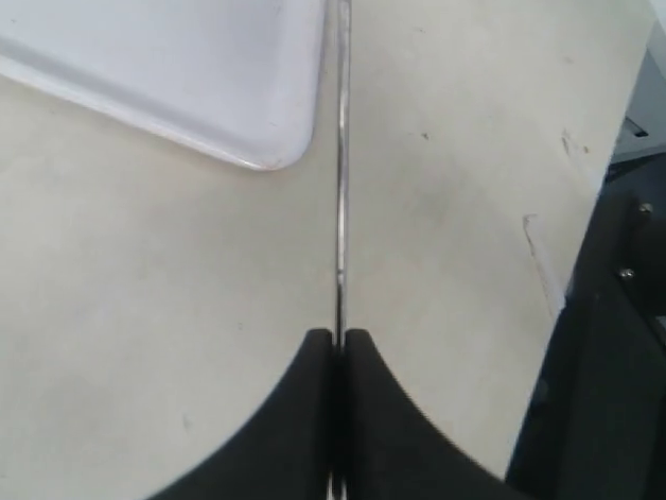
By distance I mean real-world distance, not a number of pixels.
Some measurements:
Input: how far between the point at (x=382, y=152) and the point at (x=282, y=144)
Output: Straight line: 6.8 cm.
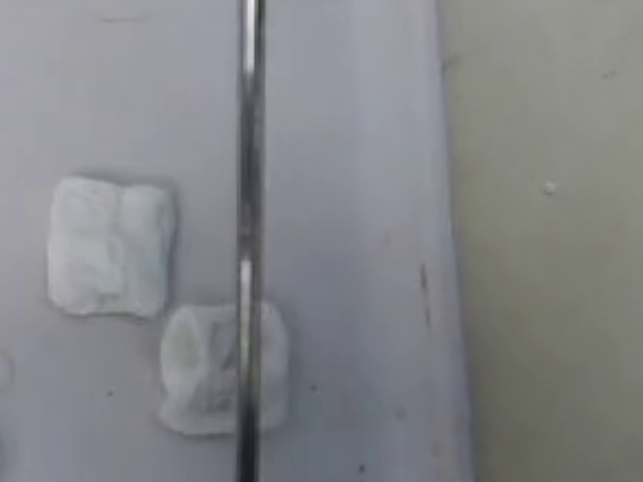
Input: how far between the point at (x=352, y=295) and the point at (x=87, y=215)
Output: Straight line: 6.1 cm.
